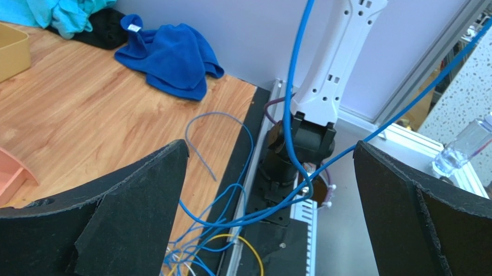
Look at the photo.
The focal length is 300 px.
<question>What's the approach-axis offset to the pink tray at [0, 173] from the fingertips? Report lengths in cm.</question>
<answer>About 9.1 centimeters.</answer>
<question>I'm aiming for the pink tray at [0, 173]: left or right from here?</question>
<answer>Confirmed: left.</answer>
